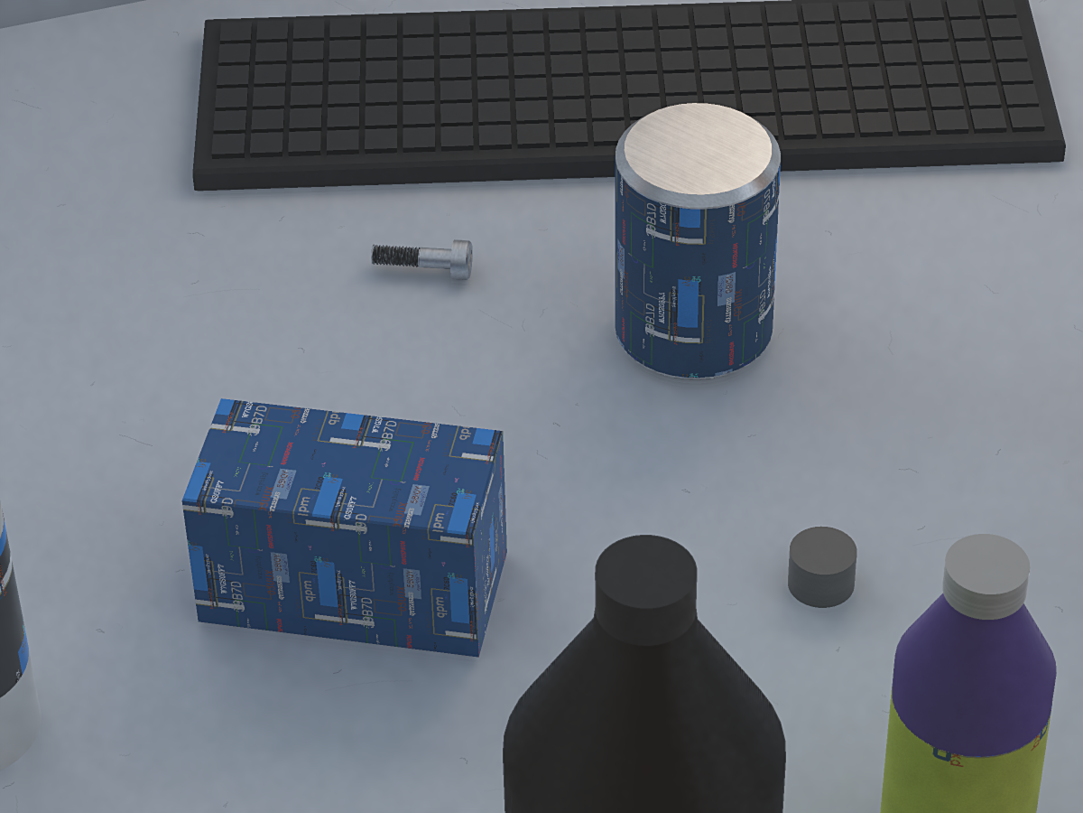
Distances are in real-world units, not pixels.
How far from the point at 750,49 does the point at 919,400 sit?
258 mm

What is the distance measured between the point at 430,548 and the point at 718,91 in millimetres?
394

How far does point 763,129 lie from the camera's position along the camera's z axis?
1.375 meters

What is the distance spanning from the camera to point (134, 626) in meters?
1.308

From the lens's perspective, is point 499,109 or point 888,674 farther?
point 499,109

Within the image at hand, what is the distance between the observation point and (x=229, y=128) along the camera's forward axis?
1.533 meters

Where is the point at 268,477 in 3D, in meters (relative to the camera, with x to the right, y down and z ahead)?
(-0.113, 0.029, 1.267)

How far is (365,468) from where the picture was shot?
1.270 metres

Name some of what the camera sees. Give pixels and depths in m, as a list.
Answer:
- can [696,240]: 1.354 m
- cylinder [822,566]: 1.299 m

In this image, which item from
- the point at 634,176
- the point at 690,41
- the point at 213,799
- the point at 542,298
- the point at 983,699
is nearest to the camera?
the point at 983,699

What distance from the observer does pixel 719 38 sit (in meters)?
1.583

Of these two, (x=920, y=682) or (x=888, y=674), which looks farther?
(x=888, y=674)

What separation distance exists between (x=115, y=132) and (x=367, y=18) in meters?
0.147

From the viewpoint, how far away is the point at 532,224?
150.1 cm

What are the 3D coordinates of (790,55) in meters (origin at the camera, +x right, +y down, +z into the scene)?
(0.128, -0.180, 1.571)

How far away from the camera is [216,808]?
1234mm

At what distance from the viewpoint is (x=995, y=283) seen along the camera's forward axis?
146.3cm

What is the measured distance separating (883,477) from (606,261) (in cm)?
19.4
